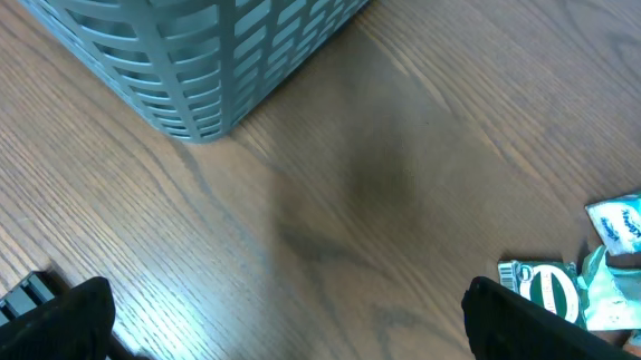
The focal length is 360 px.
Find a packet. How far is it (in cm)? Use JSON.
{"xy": [614, 214], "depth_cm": 36.8}
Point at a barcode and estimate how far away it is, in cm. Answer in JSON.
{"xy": [508, 271], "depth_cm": 34.3}
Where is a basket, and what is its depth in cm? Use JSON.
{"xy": [190, 38], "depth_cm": 16.8}
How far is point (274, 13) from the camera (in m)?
0.20
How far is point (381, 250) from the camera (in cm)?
34.3
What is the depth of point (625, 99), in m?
0.42
